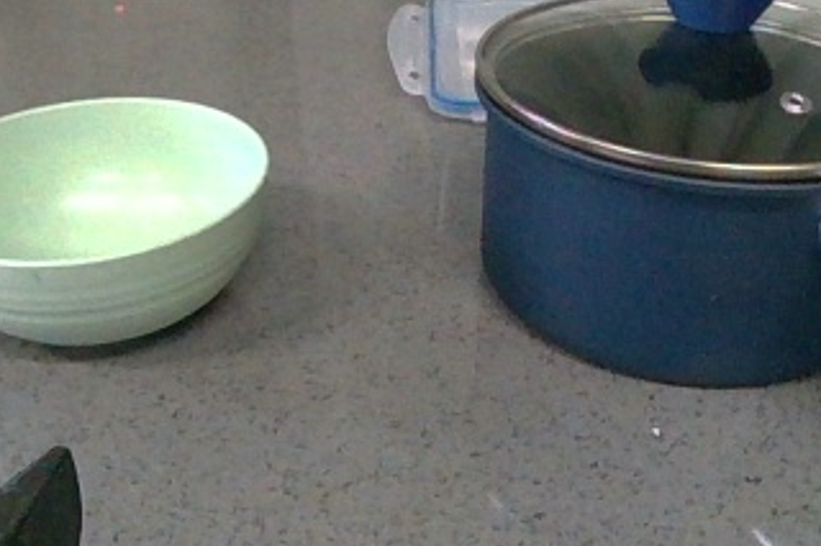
Looking down the gripper's axis, the fingertips are behind the green bowl at x=85, y=221 by 29.8 centimetres.
From the hand's current position, the green bowl at x=85, y=221 is to the left.
